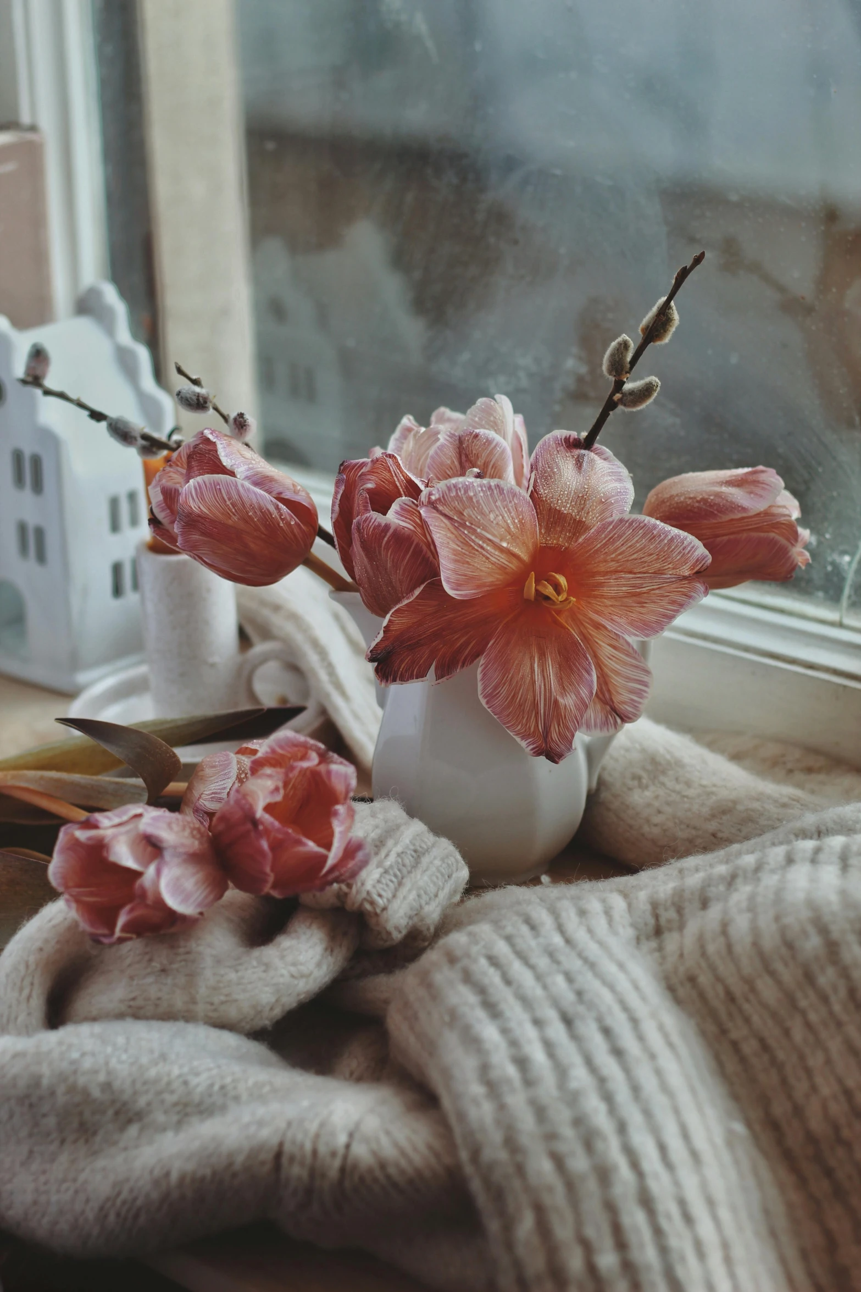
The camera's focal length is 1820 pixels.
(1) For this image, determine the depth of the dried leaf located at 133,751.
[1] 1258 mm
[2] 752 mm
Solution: [2]
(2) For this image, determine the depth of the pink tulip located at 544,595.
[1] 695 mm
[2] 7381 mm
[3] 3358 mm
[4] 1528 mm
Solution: [1]
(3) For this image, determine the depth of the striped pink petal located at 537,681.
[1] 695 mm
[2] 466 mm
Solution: [1]
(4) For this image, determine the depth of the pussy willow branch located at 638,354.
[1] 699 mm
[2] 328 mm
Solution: [1]
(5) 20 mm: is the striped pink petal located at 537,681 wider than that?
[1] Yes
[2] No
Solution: [1]
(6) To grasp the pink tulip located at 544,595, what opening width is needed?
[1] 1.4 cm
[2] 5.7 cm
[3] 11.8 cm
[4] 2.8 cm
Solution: [3]
